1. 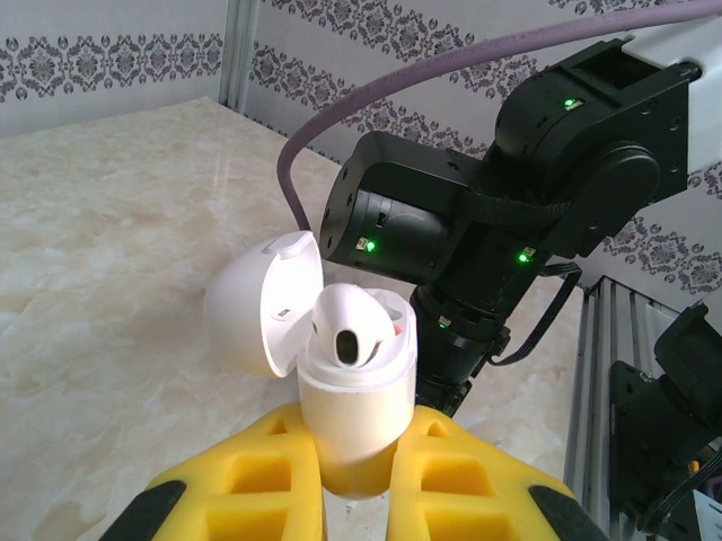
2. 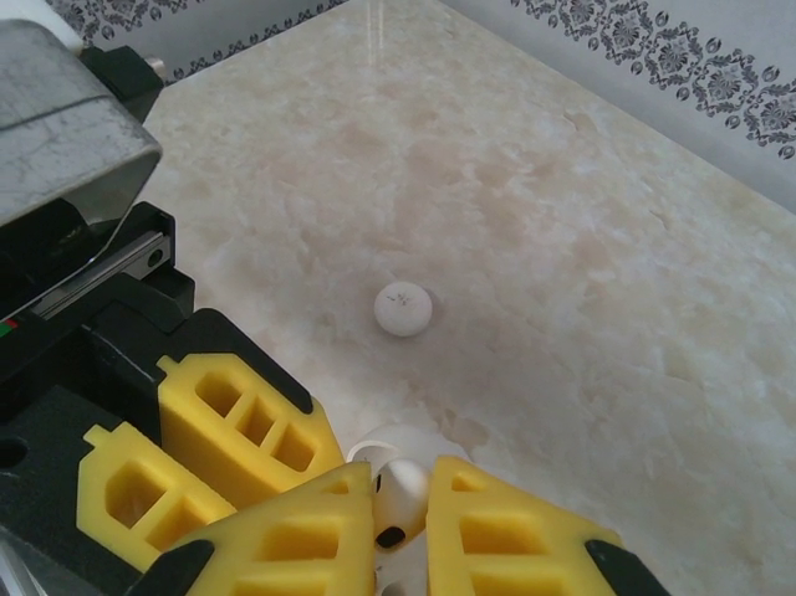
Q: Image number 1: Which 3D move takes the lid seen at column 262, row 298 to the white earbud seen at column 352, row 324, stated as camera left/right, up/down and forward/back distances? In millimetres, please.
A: right by 14 / down by 4 / forward by 0
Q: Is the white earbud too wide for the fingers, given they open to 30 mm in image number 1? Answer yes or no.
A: No
